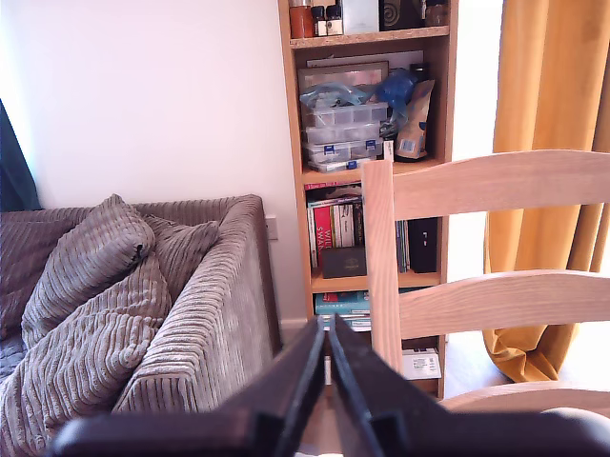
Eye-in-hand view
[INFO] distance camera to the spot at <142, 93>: 4.4 ft.
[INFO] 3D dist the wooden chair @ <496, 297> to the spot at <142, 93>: 4.1 ft.
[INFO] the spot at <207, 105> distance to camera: 4.4 ft.
